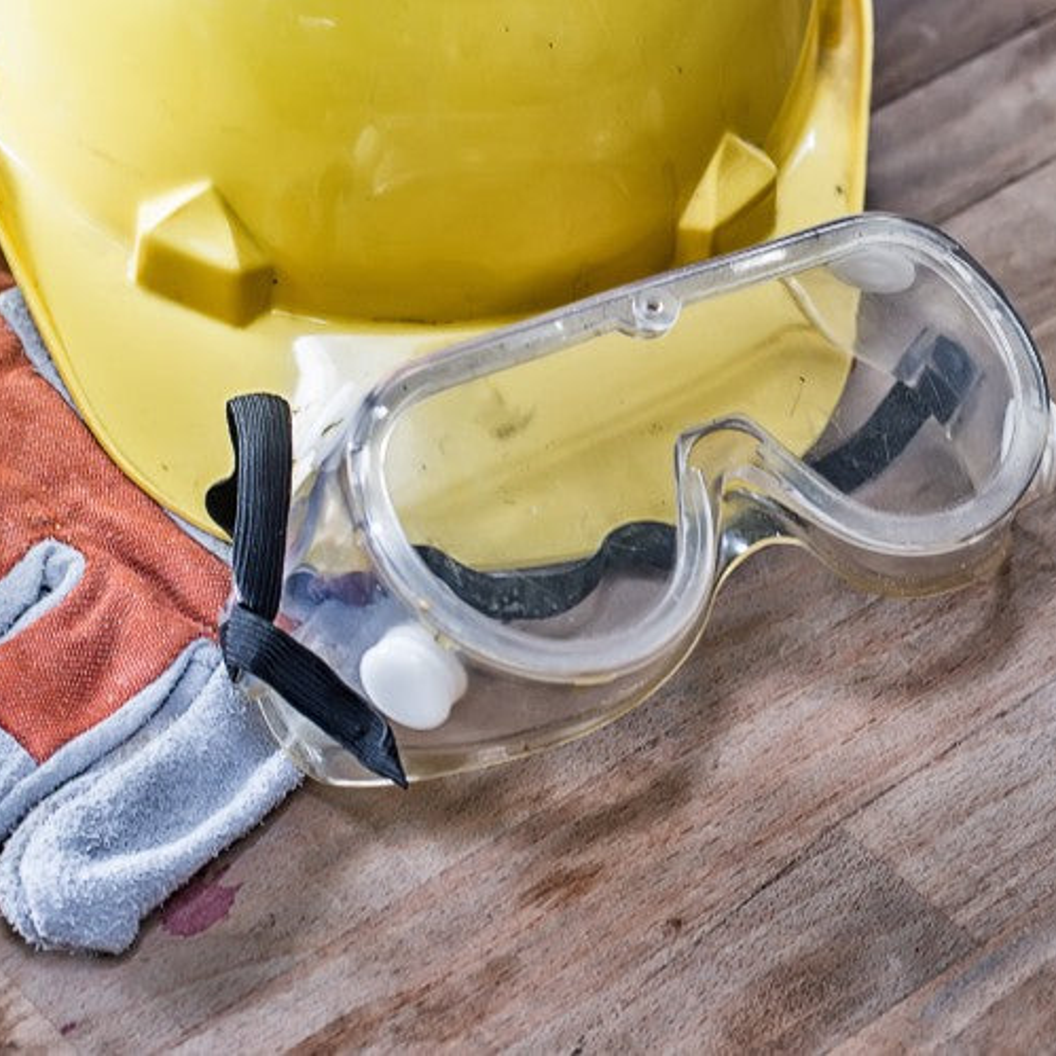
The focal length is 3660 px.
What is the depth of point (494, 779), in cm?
77.8
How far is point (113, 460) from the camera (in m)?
0.83
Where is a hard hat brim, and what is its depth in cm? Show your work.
Location: (214, 362)
Edges: (17, 280), (862, 134)
Apparent size = sqrt((862 - 17)^2 + (280 - 134)^2) = 858 px
Real size: about 19.6 cm
Distance from the camera = focal length * real size / apparent size = 3660 * 19.6 / 858 = 83.6 cm
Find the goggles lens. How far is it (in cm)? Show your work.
Location: (654, 483)
Edges: (265, 703), (1021, 331)
Apparent size = sqrt((1021 - 265)^2 + (703 - 331)^2) = 843 px
Real size: about 18.0 cm
Distance from the camera = focal length * real size / apparent size = 3660 * 18.0 / 843 = 78.1 cm
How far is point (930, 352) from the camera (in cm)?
80.1
